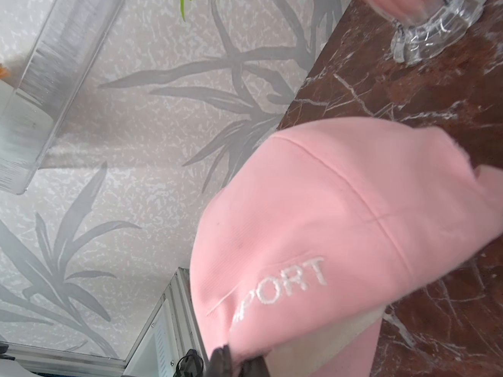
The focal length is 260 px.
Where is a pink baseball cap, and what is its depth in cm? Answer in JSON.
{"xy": [356, 207], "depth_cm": 9.5}
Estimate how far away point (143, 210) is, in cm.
56.1
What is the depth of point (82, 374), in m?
0.624
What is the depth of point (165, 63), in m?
0.477
